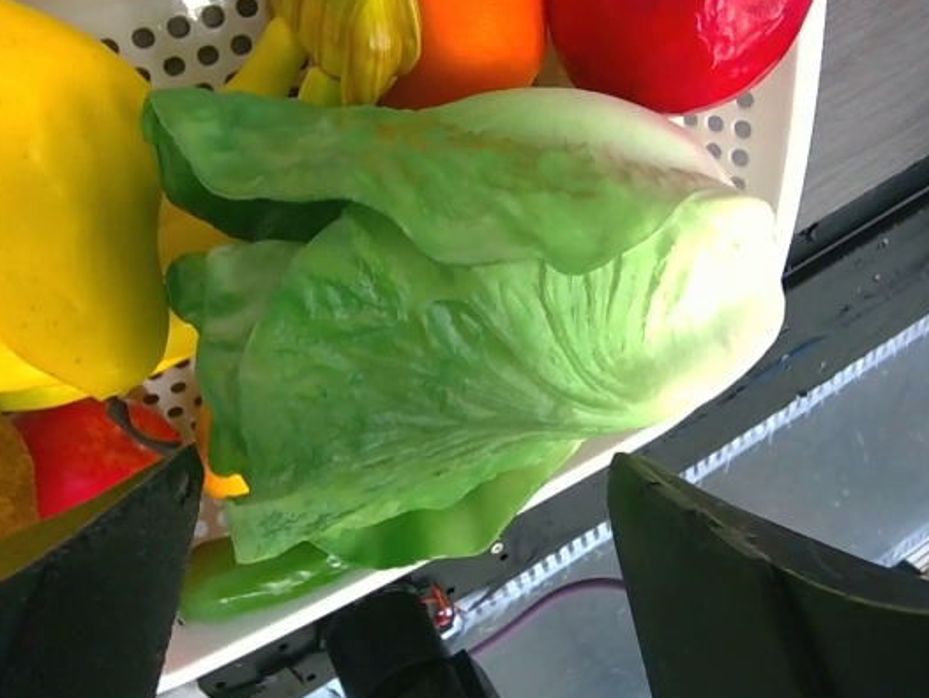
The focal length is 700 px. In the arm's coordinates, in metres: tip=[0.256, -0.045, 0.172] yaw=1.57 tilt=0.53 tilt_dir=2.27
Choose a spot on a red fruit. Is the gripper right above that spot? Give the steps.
Red fruit: pixel (670, 30)
Where the gripper would land: (411, 459)
Error right in the image ~ 0.096 m
Error up in the image ~ 0.077 m
Image right, in the arm's axes = (cos(yaw), sin(yaw)) = (cos(1.57), sin(1.57)) = (0.001, 1.000)
Image up, in the arm's axes = (-sin(yaw), cos(yaw)) = (-1.000, 0.001)
Move = error right * image right + error up * image up = 0.096 * (0.001, 1.000) + 0.077 * (-1.000, 0.001) = (-0.077, 0.096) m
Target = tip + move = (0.256, -0.045) + (-0.077, 0.096) = (0.179, 0.051) m
Distance to move = sqrt((-0.077)**2 + 0.096**2) = 0.123 m
Lined up (within 0.02 m)? 0.123 >= 0.02, so no
